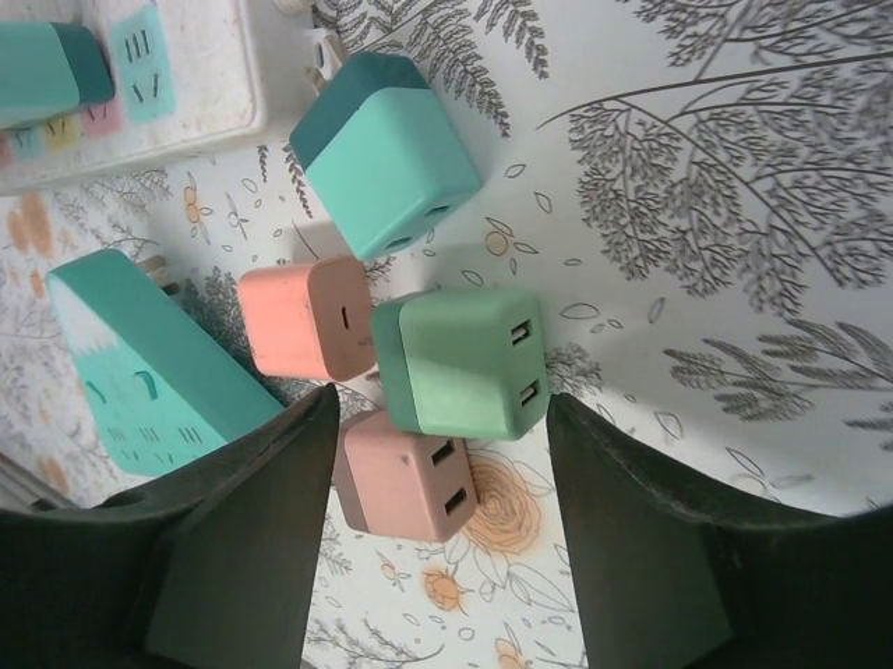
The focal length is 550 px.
Suppose another picture is butted against this photo's right edge. Is the white power strip nearer that shared border than the opposite edge?
No.
With the camera turned upside down around its lens axis, which side of the white power strip would the teal plug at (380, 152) be on, left or right?
Left.
